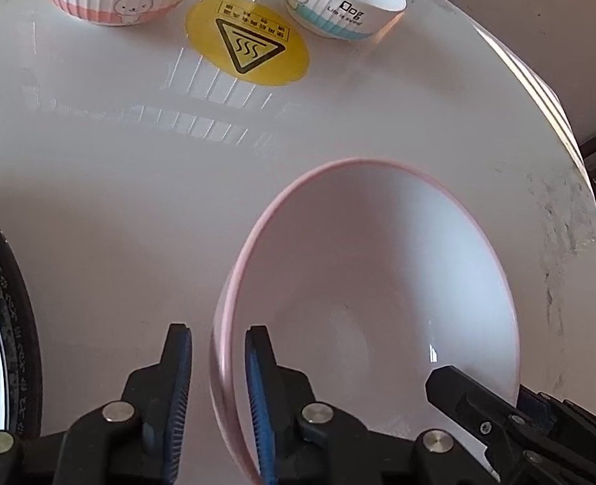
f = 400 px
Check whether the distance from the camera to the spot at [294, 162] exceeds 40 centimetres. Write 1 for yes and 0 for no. 0
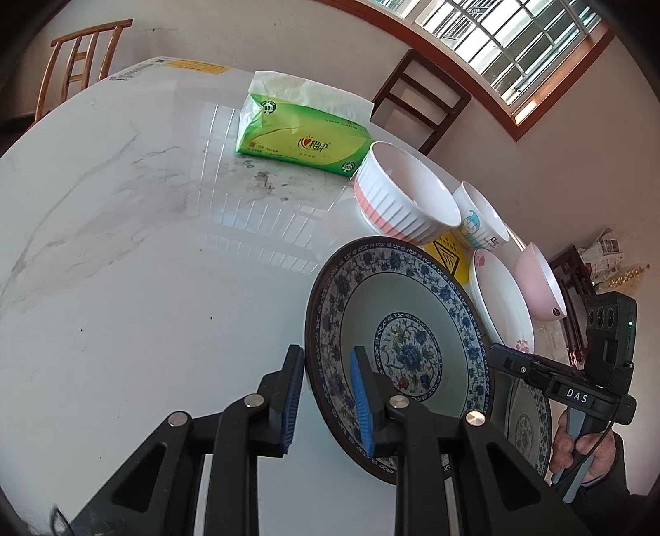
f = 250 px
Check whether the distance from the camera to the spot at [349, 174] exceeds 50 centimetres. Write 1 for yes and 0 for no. 0
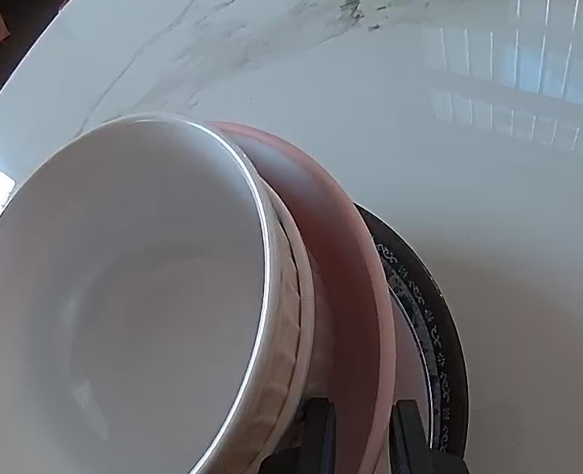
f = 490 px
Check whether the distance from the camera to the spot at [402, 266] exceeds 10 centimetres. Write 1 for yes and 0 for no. 1
